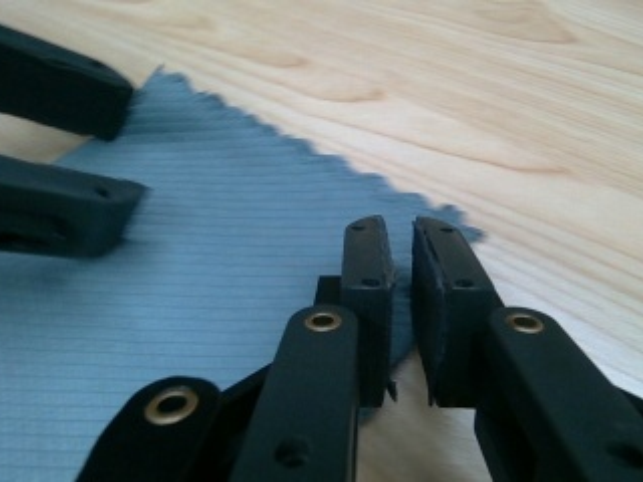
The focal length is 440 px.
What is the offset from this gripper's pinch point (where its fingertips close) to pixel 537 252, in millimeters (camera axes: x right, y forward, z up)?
(38, 1, 3)

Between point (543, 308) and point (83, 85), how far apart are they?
0.134 m

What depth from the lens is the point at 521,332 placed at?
0.204 ft

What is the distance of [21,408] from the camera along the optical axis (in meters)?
0.107

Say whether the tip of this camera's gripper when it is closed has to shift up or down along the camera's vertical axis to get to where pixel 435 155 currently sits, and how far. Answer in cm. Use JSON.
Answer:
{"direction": "up", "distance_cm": 3.3}

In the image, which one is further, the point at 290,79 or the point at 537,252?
the point at 290,79

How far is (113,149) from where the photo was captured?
148 mm

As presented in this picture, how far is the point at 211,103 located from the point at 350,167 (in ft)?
0.183

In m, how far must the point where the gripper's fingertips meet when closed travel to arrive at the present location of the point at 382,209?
0.018

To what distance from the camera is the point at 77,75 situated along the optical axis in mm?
116

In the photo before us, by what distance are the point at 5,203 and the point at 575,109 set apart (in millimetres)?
159

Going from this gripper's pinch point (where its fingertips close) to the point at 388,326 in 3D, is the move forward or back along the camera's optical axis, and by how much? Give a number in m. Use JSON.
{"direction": "back", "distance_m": 0.039}

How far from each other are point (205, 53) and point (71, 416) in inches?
5.14

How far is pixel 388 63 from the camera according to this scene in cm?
15.7

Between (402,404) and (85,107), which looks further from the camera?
(85,107)

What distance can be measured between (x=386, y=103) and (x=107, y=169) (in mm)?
92

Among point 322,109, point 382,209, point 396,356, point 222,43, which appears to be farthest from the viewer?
point 222,43

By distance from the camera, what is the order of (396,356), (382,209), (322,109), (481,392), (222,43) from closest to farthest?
(481,392) → (396,356) → (382,209) → (322,109) → (222,43)

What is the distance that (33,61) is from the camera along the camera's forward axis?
113mm

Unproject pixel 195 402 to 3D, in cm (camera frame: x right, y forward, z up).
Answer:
(-1.6, 5.9, -2.1)

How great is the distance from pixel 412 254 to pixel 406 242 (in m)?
0.011

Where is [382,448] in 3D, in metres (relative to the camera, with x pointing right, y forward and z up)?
(0.013, 0.094, -0.045)

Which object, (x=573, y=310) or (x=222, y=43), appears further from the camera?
(x=222, y=43)

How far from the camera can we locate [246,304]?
0.103 m

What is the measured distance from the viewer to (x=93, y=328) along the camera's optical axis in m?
0.116

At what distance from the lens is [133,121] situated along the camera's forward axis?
5.89 inches

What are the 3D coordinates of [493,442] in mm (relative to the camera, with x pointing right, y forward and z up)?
(27, 66, -32)
